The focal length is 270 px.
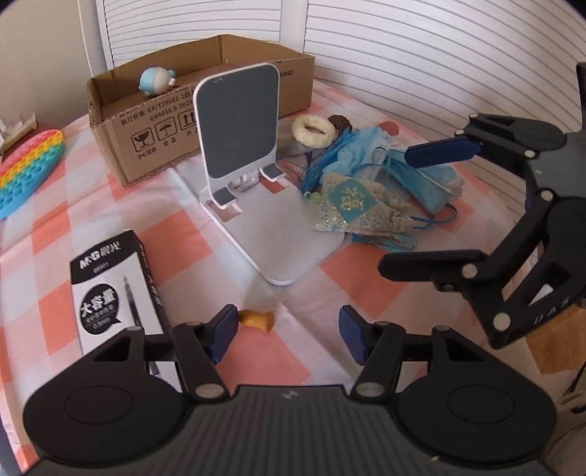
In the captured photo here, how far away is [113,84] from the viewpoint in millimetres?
312

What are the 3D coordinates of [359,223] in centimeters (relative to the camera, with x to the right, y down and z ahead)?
(5.1, -1.7, 19.4)

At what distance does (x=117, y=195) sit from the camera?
0.755 feet

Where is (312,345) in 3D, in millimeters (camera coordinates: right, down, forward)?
(14, 61, 161)

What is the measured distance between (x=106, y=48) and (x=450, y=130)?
1062mm

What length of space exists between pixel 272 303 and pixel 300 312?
19mm

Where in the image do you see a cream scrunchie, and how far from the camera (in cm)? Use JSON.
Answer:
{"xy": [314, 130], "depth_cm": 26.1}

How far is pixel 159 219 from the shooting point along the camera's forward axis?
0.216 meters

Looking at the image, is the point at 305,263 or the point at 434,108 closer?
the point at 305,263

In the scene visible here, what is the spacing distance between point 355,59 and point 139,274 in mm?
462

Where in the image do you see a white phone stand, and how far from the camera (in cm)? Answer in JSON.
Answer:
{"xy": [256, 175], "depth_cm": 22.7}

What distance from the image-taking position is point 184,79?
1.222 feet

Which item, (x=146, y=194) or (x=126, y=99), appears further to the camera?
(x=126, y=99)

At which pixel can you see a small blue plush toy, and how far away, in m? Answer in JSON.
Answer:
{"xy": [156, 80], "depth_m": 0.303}

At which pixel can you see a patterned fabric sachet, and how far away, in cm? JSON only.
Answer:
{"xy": [357, 208], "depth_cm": 19.2}

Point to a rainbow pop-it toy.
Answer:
(29, 171)

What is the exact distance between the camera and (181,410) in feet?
0.161

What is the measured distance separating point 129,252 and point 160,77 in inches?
11.37

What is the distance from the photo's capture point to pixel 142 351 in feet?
0.234

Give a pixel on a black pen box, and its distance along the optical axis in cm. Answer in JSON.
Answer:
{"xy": [113, 289], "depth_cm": 15.3}

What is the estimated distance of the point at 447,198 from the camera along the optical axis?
0.210 meters

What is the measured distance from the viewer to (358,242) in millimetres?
209

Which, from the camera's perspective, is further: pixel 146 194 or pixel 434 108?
pixel 434 108
